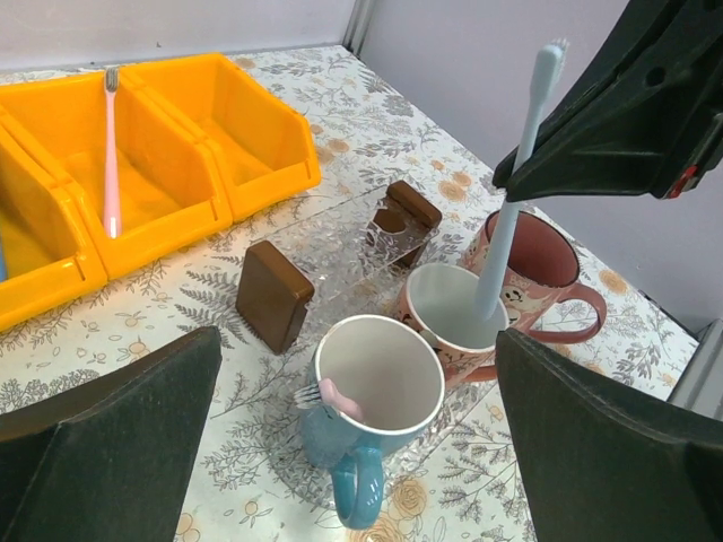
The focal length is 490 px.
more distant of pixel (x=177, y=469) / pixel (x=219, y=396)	Pixel (x=219, y=396).
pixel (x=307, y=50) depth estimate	795 millimeters.
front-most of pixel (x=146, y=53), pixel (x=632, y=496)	Pixel (x=632, y=496).
